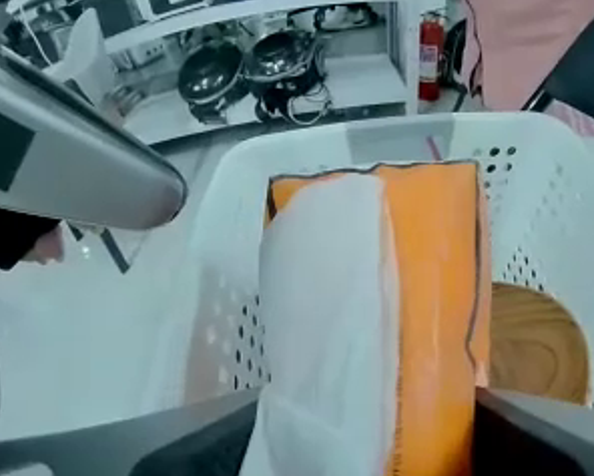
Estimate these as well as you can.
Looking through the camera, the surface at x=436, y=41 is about 119.5 cm away.
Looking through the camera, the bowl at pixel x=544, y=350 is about 18.0 cm away.
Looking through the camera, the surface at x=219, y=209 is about 18.8 cm away.
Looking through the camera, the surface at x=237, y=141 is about 151.3 cm away.
